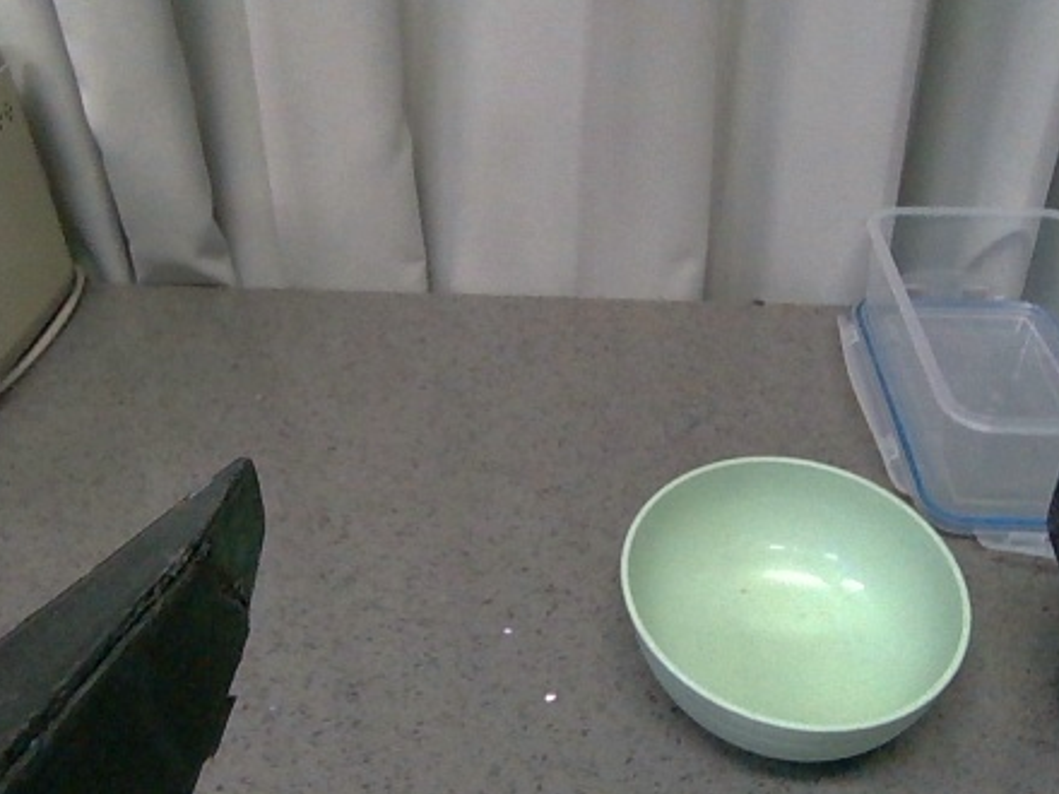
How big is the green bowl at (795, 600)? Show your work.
Real size ≈ 13.4 cm
Opposite edges: (672, 484), (910, 722)
Apparent size = √((910 - 672)² + (722 - 484)²) = 337 px
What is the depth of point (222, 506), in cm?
8.9
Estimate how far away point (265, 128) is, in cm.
61.9
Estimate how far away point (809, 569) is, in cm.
43.5
